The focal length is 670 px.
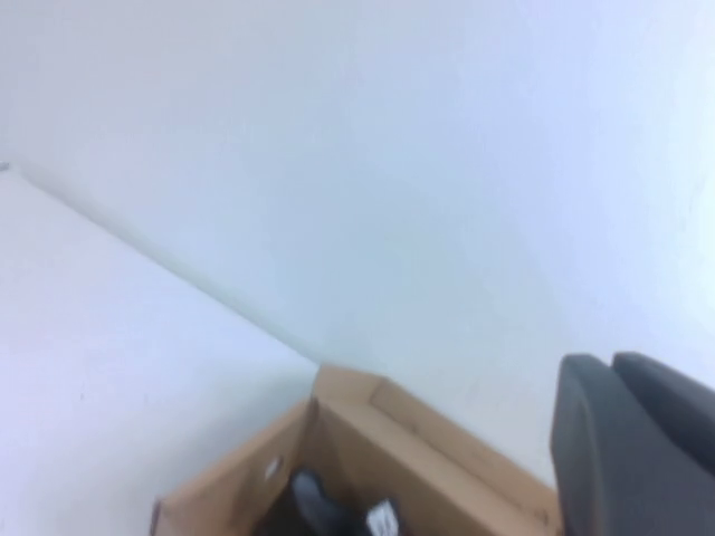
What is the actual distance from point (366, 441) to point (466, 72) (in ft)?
1.312

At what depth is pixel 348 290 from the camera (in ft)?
2.937

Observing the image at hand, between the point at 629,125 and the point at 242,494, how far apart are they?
1.679ft

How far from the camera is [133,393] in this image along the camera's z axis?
829mm

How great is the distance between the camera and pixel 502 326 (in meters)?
0.787

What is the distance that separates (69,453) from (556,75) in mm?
640

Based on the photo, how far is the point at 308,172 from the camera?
2.832ft

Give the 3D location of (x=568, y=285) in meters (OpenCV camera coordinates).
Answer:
(0.237, 0.011, 0.725)

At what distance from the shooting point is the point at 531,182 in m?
0.710

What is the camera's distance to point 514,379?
2.633 ft

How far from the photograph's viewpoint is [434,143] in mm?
755

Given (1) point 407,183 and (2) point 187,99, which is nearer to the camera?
(1) point 407,183

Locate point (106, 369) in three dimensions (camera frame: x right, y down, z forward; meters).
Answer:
(-0.304, 0.118, 0.852)

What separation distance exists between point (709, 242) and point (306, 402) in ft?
1.394

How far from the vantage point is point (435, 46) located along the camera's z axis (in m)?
0.719

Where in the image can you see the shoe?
[325,508]

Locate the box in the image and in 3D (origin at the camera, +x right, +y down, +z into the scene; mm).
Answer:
[391, 437], at (49, 180, 750)

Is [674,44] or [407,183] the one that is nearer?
[674,44]

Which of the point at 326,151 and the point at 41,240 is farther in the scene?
the point at 41,240
